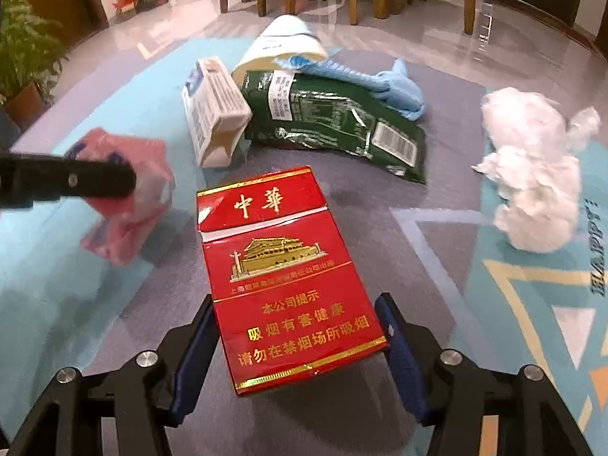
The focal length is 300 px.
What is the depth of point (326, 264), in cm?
11.0
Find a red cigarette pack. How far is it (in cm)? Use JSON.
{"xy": [295, 314], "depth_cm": 9.9}
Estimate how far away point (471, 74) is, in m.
0.893
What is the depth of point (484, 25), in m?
1.307
